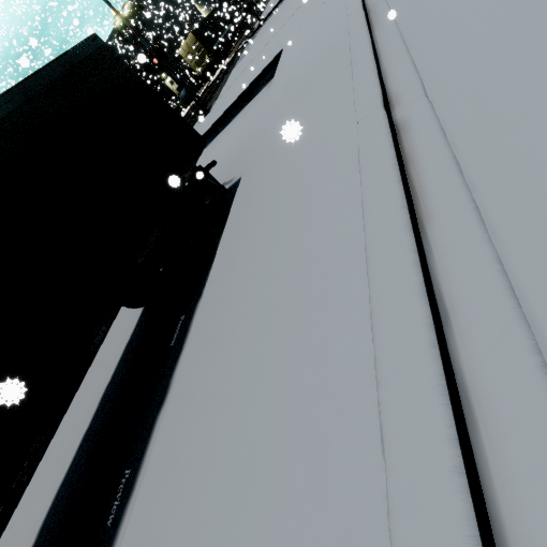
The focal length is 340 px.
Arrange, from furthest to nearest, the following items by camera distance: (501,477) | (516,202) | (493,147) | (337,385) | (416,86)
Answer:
(416,86) → (493,147) → (516,202) → (337,385) → (501,477)

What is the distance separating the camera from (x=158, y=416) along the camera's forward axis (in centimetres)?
459

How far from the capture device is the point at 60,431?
711 centimetres

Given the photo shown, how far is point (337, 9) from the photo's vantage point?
9.49 metres

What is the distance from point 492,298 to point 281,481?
169cm

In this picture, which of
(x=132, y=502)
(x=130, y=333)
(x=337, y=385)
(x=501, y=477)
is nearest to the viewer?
(x=501, y=477)

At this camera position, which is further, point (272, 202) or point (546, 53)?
point (272, 202)

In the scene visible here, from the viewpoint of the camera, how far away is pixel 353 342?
2.37 meters

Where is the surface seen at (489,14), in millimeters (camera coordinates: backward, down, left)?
(-4263, -2959, -2457)

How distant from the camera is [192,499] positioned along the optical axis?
8.27ft

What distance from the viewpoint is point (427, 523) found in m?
1.46

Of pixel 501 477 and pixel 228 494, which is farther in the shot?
pixel 228 494

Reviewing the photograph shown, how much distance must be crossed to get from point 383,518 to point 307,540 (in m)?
0.46

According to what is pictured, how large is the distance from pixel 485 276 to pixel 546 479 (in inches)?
44.9

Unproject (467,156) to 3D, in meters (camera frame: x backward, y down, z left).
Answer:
(-3.10, -1.00, -1.64)

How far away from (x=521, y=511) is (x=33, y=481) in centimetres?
837

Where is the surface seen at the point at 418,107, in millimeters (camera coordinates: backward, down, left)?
(-3989, -1816, -1582)

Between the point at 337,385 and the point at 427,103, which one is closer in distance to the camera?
the point at 337,385

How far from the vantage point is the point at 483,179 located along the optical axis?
2832mm

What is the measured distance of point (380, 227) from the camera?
2851mm

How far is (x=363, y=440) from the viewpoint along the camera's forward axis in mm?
1903

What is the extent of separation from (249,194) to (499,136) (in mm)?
3646

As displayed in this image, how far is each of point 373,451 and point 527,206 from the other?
190 centimetres
